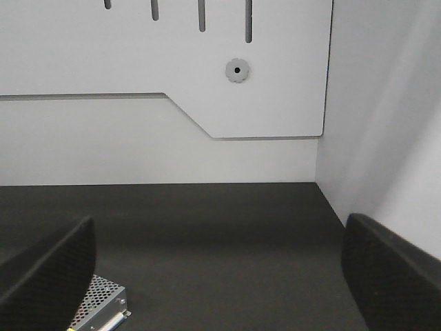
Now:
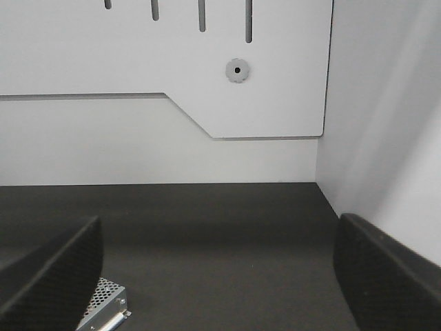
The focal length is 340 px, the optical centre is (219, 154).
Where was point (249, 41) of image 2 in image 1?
[249, 41]
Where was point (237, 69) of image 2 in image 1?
[237, 69]
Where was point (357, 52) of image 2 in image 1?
[357, 52]
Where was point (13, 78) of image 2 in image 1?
[12, 79]
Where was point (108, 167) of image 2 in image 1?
[108, 168]
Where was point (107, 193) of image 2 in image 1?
[107, 193]
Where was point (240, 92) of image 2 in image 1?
[239, 92]
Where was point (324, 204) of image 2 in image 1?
[324, 204]
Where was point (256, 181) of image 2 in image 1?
[256, 181]
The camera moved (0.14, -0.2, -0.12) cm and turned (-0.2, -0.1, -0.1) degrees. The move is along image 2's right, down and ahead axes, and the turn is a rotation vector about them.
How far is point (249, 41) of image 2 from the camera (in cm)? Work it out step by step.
Match in image 1: (249, 41)
Lens distortion: small
Corrected for the turn = (249, 41) rotated by (0.2, 0.1, 0.1) degrees = (250, 40)
Shift in x = 250 − 249 = 1 px, too small to triangulate
Depth by eye ≈ 74.7 cm
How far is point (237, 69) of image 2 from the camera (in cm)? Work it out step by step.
Match in image 1: (237, 69)
Lens distortion: small
Corrected for the turn = (237, 69) rotated by (0.2, 0.1, 0.1) degrees = (238, 68)
Shift in x = 238 − 237 = 1 px, too small to triangulate
Depth by eye ≈ 76.9 cm
